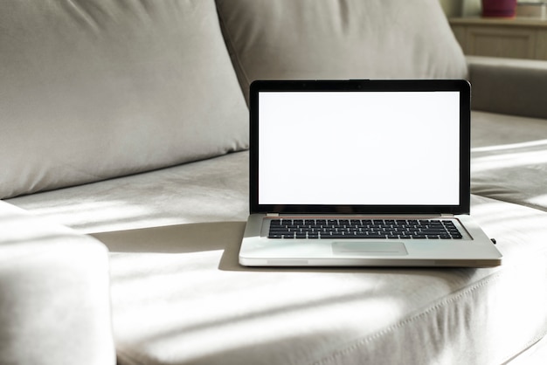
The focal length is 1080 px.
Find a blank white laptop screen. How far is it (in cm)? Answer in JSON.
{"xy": [359, 148], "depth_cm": 171.9}
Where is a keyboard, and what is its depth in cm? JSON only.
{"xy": [363, 229], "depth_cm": 161.6}
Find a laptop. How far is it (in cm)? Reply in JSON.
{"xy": [362, 175], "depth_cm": 170.6}
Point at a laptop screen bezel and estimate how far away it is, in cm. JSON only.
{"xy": [363, 86], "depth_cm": 172.2}
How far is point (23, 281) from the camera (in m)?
1.212
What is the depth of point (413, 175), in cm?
170.3
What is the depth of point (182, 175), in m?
1.958
